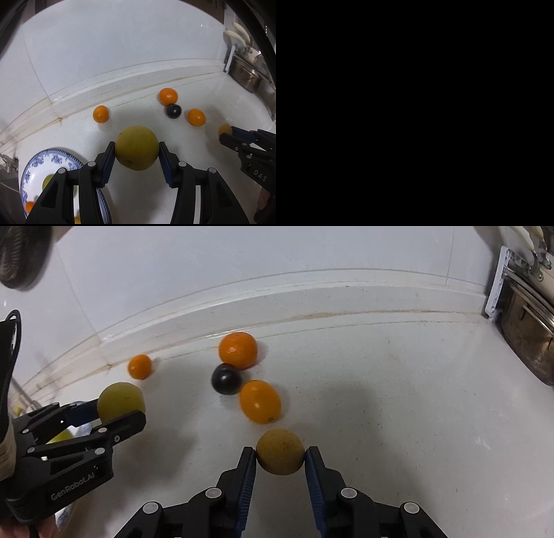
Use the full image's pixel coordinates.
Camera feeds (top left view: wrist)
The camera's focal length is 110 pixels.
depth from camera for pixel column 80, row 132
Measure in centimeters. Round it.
19 centimeters

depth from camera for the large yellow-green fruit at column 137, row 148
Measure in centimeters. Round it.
10 centimeters

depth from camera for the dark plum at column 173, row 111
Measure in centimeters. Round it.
18 centimeters

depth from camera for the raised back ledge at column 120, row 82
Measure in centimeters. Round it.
22 centimeters

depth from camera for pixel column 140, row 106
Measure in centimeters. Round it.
22 centimeters

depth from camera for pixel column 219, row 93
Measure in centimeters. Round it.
25 centimeters

